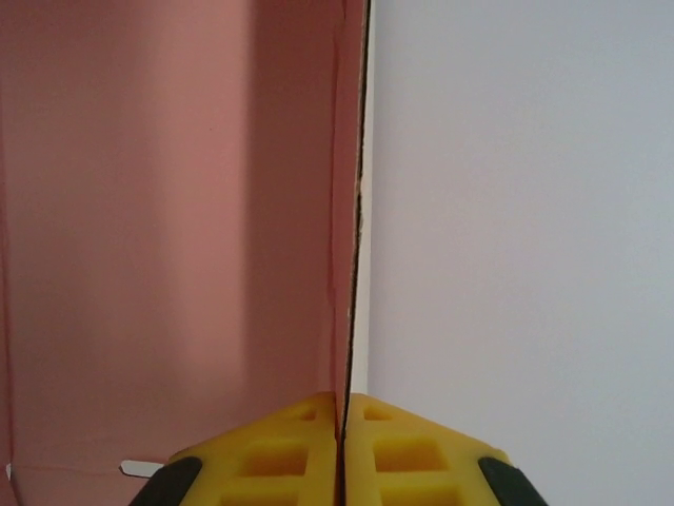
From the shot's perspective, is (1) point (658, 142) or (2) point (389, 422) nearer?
(2) point (389, 422)

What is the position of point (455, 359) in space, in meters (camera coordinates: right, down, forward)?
(0.148, 0.137, 0.522)

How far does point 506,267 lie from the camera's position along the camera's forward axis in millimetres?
480

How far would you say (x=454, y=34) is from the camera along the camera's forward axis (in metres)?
0.46

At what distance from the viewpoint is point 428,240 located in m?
0.51

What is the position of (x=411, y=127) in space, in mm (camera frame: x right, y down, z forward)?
(88, -152, 497)

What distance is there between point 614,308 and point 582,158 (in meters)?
0.17

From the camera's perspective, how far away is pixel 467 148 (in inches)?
18.75

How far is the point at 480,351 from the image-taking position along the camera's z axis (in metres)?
0.51

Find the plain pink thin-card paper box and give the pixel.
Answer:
(158, 211)

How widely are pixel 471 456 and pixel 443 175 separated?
1.500ft

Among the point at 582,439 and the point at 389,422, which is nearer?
the point at 389,422

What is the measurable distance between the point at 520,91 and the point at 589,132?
8.3 centimetres

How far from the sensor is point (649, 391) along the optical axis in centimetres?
44.2

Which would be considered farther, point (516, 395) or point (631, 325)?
point (516, 395)

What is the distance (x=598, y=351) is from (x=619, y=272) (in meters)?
0.09

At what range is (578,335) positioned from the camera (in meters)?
0.46

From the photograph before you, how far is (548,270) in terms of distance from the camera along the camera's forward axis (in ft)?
1.52
